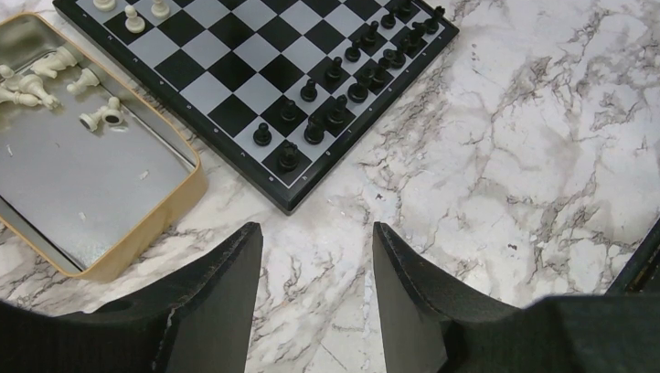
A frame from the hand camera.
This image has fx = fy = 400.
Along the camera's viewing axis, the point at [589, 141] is 436 millimeters out.
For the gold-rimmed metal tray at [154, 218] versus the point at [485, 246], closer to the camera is the gold-rimmed metal tray at [154, 218].
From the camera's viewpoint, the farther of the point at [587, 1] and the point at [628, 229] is the point at [587, 1].
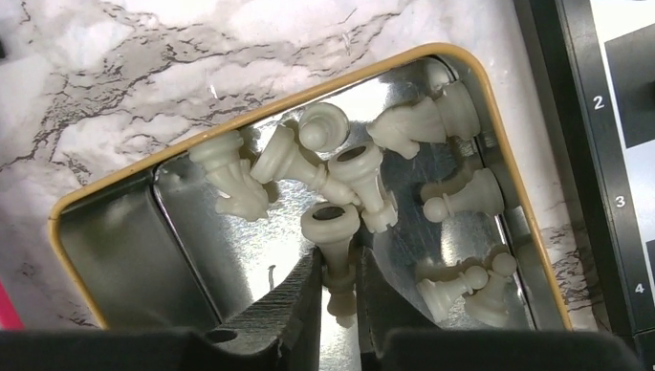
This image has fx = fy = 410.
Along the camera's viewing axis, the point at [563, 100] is 116 millimeters out.
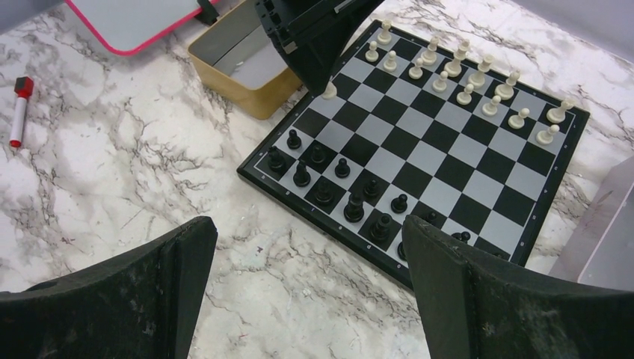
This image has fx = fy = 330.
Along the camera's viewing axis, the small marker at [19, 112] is 395 millimeters out.
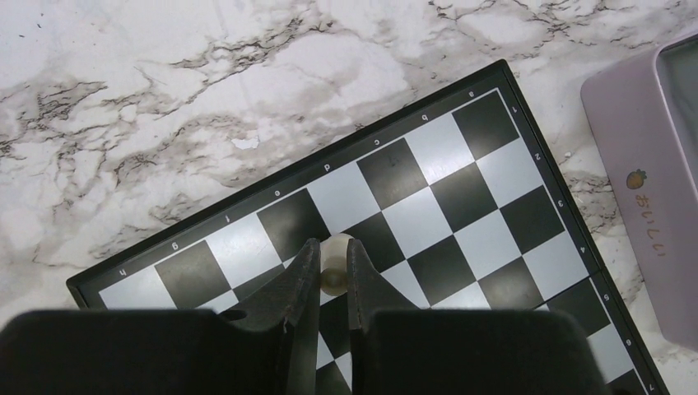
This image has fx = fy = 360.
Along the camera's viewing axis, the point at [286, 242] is 201 millimeters out.
